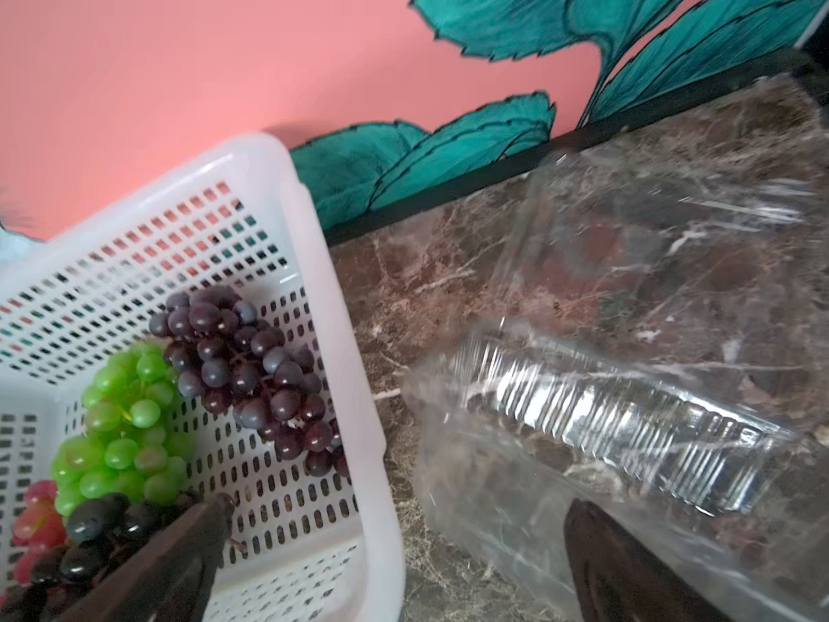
Operator: Lateral shift needed to align the end effector with the grapes at x=242, y=366?
Robot: Left: 101 mm
Operator: Tell me how much farther the gripper must advance to line up with the grapes at x=242, y=366.
Robot: Roughly 132 mm
